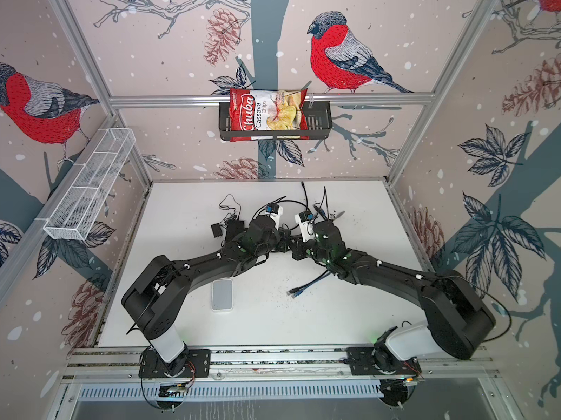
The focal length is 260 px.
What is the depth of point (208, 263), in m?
0.55
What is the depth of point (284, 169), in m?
1.26
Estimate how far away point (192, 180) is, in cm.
128.6
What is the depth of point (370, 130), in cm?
110.0
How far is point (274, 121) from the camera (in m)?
0.91
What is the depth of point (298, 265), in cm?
95.5
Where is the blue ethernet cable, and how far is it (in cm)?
(297, 293), 87.8 cm
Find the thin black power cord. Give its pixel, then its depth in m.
(230, 194), 1.143 m
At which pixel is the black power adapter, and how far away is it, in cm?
(216, 228), 105.7 cm
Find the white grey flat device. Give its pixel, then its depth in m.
(222, 291), 0.872 m
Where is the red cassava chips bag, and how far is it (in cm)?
(282, 109), 90.1 cm
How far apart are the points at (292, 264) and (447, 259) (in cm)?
55.6
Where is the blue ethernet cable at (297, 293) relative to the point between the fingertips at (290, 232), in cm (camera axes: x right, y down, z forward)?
2.8, 20.9, 1.0
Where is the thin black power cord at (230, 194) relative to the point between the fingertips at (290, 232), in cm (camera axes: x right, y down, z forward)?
-23.2, -14.1, 27.6
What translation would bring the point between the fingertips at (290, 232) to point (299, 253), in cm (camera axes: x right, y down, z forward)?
1.8, 5.1, -8.9
